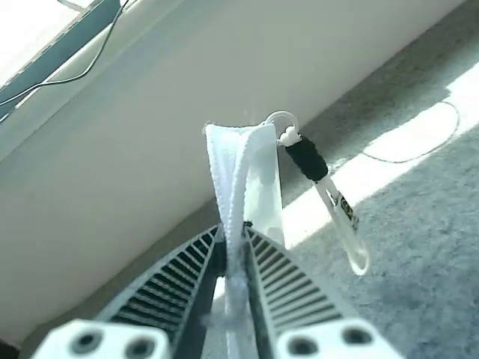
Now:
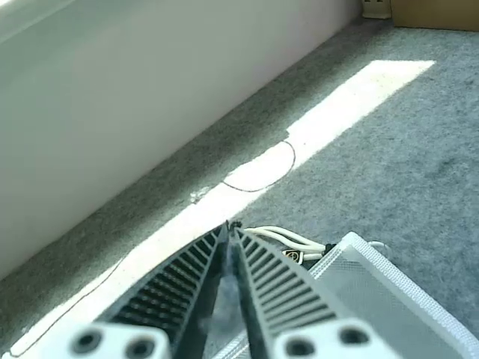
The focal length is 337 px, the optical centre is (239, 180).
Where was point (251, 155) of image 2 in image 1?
[397, 121]
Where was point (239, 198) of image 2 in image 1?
[383, 170]
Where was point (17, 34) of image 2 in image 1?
[162, 14]
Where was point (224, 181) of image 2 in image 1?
[363, 151]
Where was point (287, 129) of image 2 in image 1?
[448, 87]
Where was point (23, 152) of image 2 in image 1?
[170, 127]
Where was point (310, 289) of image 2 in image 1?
on the gripper
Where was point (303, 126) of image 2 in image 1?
[470, 81]
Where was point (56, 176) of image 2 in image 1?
[197, 148]
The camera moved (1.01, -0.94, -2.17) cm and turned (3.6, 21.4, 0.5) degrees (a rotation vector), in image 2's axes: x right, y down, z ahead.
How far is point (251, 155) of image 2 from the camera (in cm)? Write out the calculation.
In image 1: (397, 121)
Lens distortion: small
Without the rotation = (397, 121) rotated by (-3.6, -21.4, -0.5) degrees = (260, 147)
Shift in x = 260 - 251 = 9 px, too small to triangulate
Depth by eye ≈ 45.7 cm
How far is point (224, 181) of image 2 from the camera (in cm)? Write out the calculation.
In image 1: (363, 151)
Lens distortion: small
Without the rotation = (363, 151) rotated by (-3.6, -21.4, -0.5) degrees = (232, 173)
Shift in x = 232 - 224 = 8 px, too small to triangulate
Depth by eye ≈ 43.9 cm
